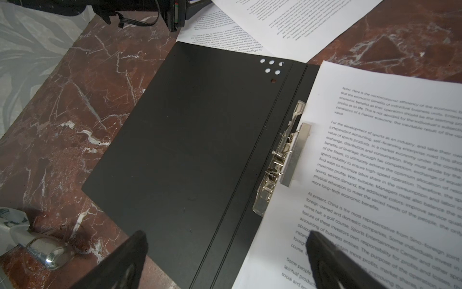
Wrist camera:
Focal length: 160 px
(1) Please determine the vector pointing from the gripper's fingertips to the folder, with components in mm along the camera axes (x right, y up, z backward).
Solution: (-23, 54, -137)
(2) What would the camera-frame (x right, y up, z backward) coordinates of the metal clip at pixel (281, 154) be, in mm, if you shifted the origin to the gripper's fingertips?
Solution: (67, 40, -96)
